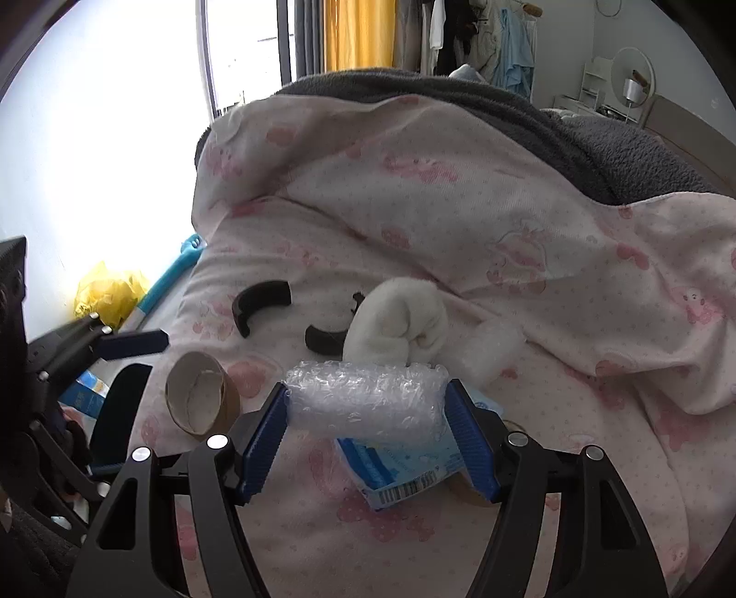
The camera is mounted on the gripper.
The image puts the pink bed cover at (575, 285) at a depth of 165 mm.
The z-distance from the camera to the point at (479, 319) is 205 mm.
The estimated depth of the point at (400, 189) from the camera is 221 mm.
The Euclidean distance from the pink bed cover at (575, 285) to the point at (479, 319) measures 82 mm.
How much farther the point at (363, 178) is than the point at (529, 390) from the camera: 78 mm.
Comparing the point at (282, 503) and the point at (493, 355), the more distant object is the point at (493, 355).
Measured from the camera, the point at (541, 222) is 172 mm away.
